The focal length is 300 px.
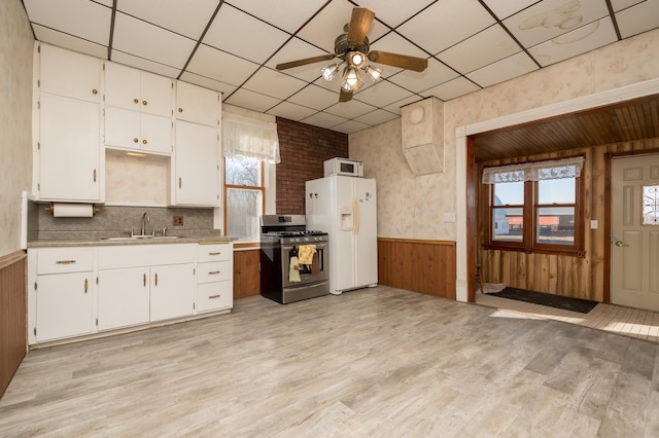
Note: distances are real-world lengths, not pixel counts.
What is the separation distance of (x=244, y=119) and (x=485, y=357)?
4.22 meters

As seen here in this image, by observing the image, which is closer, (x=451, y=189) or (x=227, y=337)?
(x=227, y=337)

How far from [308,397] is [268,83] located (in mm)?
3426

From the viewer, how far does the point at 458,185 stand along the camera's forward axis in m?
4.18

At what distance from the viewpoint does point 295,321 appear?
135 inches

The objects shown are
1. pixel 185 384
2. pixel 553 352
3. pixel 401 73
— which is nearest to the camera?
pixel 185 384

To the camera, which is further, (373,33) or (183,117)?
(183,117)

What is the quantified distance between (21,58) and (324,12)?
2523 mm

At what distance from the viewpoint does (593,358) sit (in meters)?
2.49

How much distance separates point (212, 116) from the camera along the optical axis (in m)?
3.91

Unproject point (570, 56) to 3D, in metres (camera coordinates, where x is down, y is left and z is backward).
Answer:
(-1.70, -2.52, -3.12)

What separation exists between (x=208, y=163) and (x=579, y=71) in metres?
4.31

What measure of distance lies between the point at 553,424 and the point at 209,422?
1.94 m

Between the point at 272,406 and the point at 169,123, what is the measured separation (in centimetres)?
327

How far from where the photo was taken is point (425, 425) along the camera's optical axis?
1.68m

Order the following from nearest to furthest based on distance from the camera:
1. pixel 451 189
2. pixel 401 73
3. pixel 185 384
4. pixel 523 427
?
pixel 523 427 → pixel 185 384 → pixel 401 73 → pixel 451 189

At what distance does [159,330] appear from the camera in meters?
3.15

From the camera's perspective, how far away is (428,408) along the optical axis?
183cm

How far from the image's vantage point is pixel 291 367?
2.35 m

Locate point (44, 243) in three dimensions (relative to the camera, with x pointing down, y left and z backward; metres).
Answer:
(0.21, 2.51, -2.64)

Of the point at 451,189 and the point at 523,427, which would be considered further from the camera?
the point at 451,189

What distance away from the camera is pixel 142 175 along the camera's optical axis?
12.2ft

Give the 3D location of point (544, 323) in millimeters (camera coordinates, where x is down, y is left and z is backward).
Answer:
(1171, -2406, -3357)
